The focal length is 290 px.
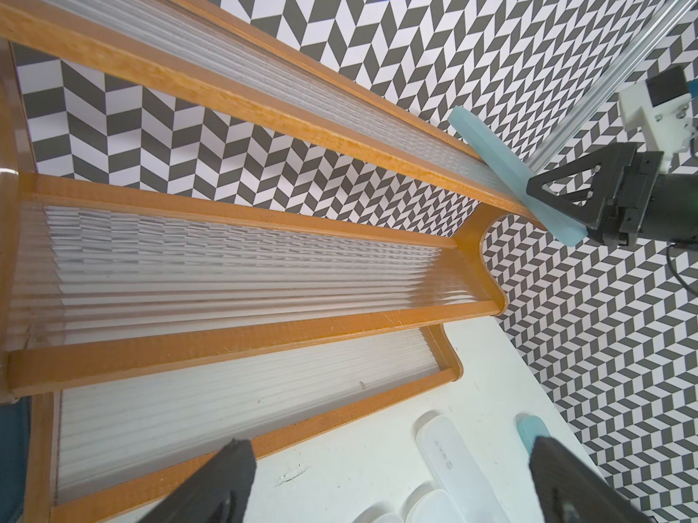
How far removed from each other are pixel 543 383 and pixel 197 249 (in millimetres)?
820

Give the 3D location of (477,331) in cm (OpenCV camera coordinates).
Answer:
(30.0, 15.2, 64.5)

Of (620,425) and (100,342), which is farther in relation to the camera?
(620,425)

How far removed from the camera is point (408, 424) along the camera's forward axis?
41.0cm

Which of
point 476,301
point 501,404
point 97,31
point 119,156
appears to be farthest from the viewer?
point 501,404

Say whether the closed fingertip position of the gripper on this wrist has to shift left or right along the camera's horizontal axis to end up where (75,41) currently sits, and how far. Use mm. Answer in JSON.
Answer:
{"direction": "left", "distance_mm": 93}

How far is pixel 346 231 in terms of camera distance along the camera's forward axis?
1.151 ft

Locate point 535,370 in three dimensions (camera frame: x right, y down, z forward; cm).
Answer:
(48.7, 26.6, 70.6)

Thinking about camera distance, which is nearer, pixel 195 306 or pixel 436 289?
pixel 195 306

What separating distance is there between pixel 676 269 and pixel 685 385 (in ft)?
0.688

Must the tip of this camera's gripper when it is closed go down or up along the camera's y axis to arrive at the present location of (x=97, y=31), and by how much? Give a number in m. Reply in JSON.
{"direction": "up", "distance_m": 0.126}

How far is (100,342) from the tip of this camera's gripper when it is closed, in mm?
163

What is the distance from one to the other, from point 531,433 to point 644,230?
1.381 feet

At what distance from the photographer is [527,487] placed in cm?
43.5

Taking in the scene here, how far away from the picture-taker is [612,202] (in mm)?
245

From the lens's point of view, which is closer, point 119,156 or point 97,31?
point 97,31

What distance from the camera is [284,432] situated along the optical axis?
30.9 cm

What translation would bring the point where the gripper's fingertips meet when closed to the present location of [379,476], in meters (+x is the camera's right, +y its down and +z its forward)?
(0.028, 0.192, 0.253)

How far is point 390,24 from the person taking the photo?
0.341 meters

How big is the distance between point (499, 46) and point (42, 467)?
25.24 inches

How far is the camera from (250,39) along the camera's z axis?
0.622 ft

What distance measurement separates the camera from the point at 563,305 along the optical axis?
65.4 cm

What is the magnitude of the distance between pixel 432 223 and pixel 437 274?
1.084ft

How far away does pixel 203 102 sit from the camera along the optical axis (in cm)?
12.8

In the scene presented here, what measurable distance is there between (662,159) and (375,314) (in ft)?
0.925

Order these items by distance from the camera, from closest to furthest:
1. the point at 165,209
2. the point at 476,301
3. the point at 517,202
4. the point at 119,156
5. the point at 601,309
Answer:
the point at 165,209 < the point at 517,202 < the point at 119,156 < the point at 476,301 < the point at 601,309

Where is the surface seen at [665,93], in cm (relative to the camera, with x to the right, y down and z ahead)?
(28.3, -14.3, 24.4)
